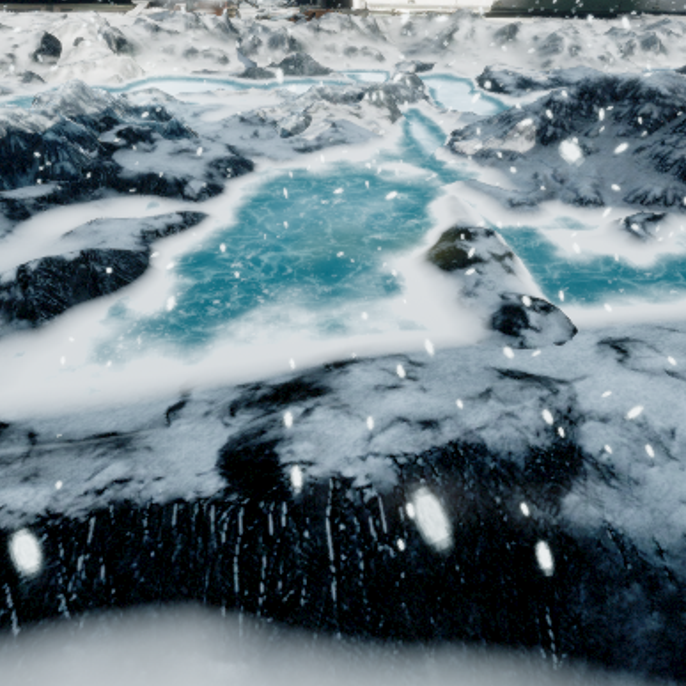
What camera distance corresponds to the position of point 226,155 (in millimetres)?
10279

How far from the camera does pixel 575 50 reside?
1849 cm

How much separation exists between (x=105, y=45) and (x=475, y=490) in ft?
59.5

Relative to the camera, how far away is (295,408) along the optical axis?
4774 millimetres

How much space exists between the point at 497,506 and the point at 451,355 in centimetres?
201

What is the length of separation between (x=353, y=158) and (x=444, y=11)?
15371 mm

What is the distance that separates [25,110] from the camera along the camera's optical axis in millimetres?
9789

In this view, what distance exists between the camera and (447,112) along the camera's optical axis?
44.6 feet

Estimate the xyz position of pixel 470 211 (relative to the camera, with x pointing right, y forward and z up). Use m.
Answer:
(2.07, 8.86, 2.09)

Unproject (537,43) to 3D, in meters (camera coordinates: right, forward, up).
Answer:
(6.85, 19.16, 10.43)

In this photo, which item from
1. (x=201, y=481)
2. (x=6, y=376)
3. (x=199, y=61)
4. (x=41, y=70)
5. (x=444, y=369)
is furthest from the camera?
(x=199, y=61)

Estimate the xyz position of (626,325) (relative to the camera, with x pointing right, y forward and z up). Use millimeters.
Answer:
(3190, 5965, 202)

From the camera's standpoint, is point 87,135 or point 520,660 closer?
point 520,660

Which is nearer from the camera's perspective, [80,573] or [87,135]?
[80,573]

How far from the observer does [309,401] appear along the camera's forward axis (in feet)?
15.9

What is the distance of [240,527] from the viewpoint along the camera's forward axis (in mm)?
3895

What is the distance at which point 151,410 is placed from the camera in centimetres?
516

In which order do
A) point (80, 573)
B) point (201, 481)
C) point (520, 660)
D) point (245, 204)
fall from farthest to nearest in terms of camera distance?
point (245, 204), point (201, 481), point (80, 573), point (520, 660)

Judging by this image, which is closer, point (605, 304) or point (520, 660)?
point (520, 660)

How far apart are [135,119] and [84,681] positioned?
10711mm

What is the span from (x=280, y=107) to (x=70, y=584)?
11578 millimetres

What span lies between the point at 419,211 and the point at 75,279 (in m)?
5.08

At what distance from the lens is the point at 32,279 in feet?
21.9
